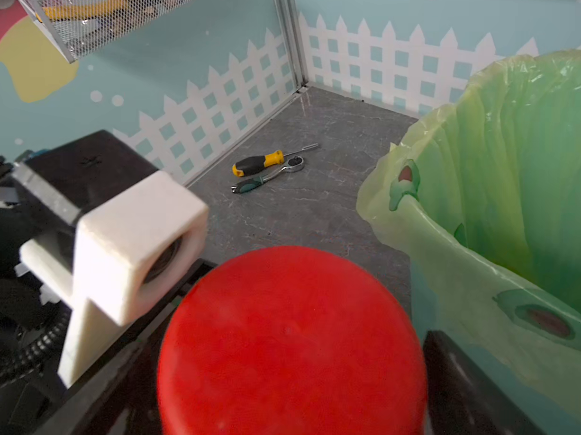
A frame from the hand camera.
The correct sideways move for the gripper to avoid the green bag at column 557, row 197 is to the left.
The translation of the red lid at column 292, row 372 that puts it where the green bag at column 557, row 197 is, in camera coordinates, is 25.8 centimetres to the right, 2.8 centimetres up and 22.9 centimetres forward.
